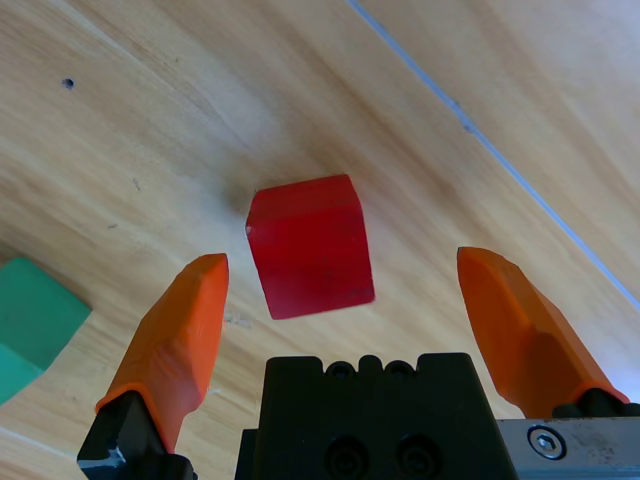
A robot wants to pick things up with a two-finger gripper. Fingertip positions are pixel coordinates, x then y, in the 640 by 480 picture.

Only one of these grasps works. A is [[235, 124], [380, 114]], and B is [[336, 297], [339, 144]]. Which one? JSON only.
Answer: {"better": "B", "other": "misses"}

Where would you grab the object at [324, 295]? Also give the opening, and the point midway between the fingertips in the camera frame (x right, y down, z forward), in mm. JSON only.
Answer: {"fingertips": [[239, 245], [385, 218]], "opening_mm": 63, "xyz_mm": [-3, -5, 166]}

